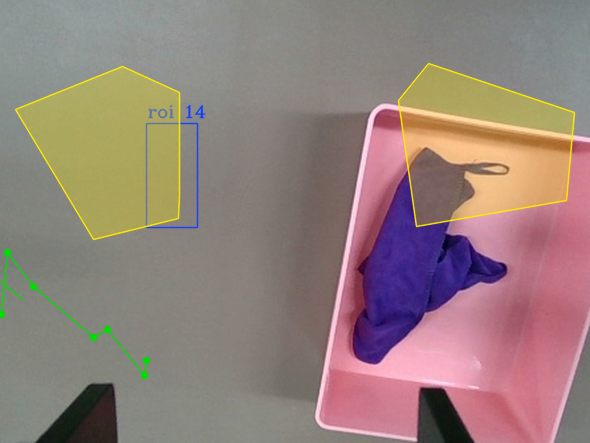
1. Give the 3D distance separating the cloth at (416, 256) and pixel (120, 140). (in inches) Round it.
13 in or so.
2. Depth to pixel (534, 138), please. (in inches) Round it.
Roughly 21 in.
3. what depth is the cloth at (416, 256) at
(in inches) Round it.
21 in from the camera.
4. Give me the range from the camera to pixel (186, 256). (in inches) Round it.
I'd say 23 in.
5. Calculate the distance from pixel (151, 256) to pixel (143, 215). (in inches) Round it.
Approximately 2 in.
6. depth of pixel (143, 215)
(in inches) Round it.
About 22 in.
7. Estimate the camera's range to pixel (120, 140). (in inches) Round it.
About 22 in from the camera.
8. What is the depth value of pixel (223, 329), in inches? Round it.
I'd estimate 24 in.
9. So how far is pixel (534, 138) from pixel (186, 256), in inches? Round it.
Approximately 16 in.
